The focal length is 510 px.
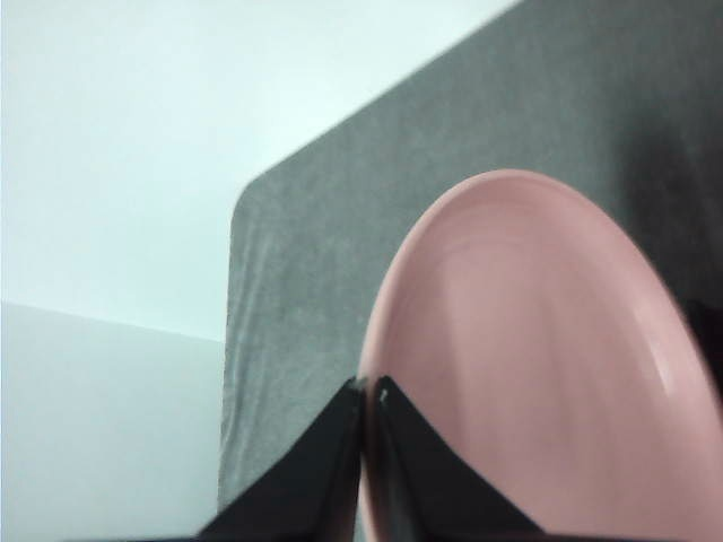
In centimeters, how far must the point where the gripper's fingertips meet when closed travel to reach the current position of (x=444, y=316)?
5.6

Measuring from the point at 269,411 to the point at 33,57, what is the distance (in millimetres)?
446

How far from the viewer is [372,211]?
557mm

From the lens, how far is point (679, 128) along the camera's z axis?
1.178ft

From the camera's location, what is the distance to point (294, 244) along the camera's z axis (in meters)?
0.640

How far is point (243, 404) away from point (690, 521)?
0.503m

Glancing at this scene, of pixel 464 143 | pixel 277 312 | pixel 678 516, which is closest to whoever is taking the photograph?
pixel 678 516

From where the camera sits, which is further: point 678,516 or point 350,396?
point 678,516

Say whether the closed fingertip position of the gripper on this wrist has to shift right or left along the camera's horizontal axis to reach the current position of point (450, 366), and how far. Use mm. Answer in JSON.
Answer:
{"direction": "right", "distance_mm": 25}

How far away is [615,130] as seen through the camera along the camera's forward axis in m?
0.392

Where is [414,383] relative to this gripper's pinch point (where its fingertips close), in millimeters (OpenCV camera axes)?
(12, 3, 27)

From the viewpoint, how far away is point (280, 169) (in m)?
0.711

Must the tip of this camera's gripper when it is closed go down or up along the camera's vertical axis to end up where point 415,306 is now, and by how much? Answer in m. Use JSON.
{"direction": "up", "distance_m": 0.019}

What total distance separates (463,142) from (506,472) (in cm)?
37.9

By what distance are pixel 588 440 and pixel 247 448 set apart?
1.506ft

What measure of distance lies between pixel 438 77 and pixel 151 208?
18.85 inches

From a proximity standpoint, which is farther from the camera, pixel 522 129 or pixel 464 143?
pixel 464 143

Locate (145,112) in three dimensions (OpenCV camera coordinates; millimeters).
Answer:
(-263, -186, 602)

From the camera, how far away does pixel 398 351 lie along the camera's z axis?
14.6 centimetres

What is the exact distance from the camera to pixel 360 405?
10.7 centimetres

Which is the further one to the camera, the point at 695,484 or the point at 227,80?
the point at 227,80

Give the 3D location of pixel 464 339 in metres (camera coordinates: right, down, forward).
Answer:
(0.032, 0.023, 0.176)

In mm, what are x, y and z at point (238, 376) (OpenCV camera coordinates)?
(-163, 130, 637)

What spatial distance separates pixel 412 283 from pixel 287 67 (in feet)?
1.479

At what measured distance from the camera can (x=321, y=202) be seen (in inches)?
24.61

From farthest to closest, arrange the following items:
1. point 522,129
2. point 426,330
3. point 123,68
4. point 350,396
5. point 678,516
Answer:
point 123,68
point 522,129
point 678,516
point 426,330
point 350,396

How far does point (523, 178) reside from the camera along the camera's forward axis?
0.681 feet
